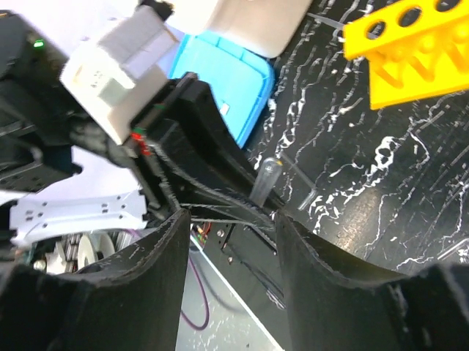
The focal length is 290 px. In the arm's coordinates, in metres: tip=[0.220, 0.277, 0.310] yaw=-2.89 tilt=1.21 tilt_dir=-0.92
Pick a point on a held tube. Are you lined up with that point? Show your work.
Held tube: at (265, 179)
Where the gripper would land if it went straight down: (408, 221)
Error right in the image ≈ -0.013 m
Error up in the image ≈ 0.026 m
Image right, in the arm's axes = (cos(yaw), sin(yaw)) = (cos(-2.89), sin(-2.89)) = (-0.969, -0.249)
Image up, in the arm's axes = (-sin(yaw), cos(yaw)) = (0.249, -0.969)
Move = error right × image right + error up × image up = -0.013 × (-0.969, -0.249) + 0.026 × (0.249, -0.969) = (0.019, -0.022) m
New position = tip + move = (0.220, 0.277) + (0.019, -0.022) = (0.239, 0.255) m
Distance to move = √(0.019² + (-0.022)²) = 0.029 m
Lined up (within 0.02 m)? 0.029 ≥ 0.02, so no
